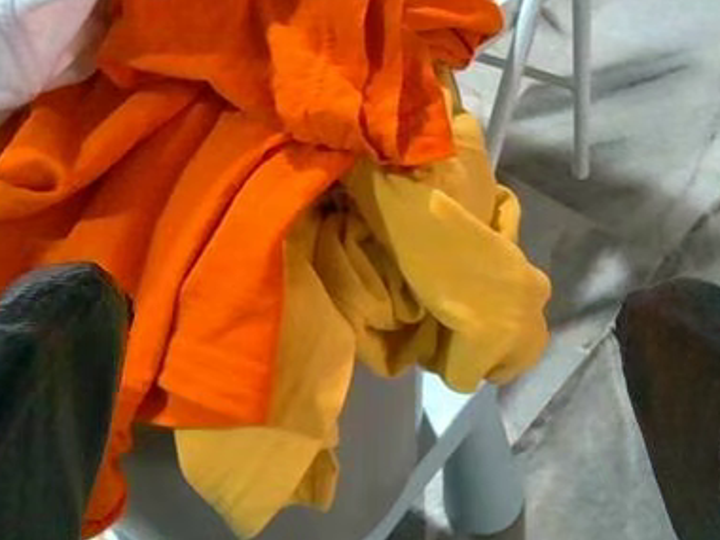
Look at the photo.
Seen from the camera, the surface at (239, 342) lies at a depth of 25 cm.
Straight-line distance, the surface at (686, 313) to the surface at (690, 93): 133 cm.
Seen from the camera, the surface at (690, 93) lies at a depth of 128 cm.
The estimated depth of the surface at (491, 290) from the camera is 29 cm.
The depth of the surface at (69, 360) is 8 cm.
